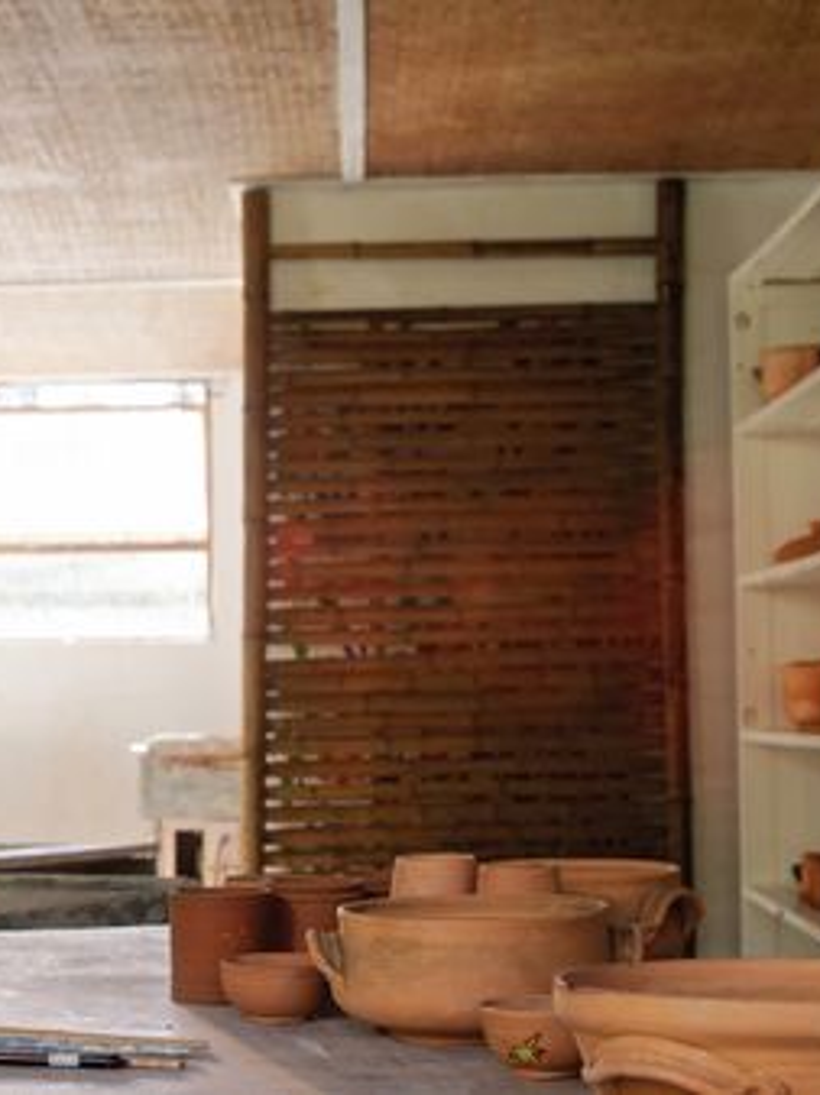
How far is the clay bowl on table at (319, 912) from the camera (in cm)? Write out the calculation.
Endpoints: (268, 887), (369, 887)
True size ≈ 10.8 cm
Size in the image = 369 − 268 = 101 px
Focal length ≈ 2070 px
Distance from the camera = focal length × true size ÷ size in the image = 2070 × 10.8 ÷ 101 = 221.3 cm
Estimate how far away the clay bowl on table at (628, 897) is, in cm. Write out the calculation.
Endpoints: (479, 890), (692, 890)
True size ≈ 21.3 cm
Size in the image = 692 − 479 = 213 px
Distance from the camera = focal length × true size ÷ size in the image = 2070 × 21.3 ÷ 213 = 207.0 cm
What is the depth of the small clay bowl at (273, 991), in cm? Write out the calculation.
Endpoints: (221, 987), (325, 987)
True size ≈ 10.0 cm
Size in the image = 325 − 221 = 104 px
Distance from the camera = focal length × true size ÷ size in the image = 2070 × 10.0 ÷ 104 = 199.0 cm
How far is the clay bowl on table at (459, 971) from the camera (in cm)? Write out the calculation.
Endpoints: (311, 958), (612, 947)
True size ≈ 25.5 cm
Size in the image = √((612 − 311)² + (958 − 947)²) = 301 px
Distance from the camera = focal length × true size ÷ size in the image = 2070 × 25.5 ÷ 301 = 175.4 cm
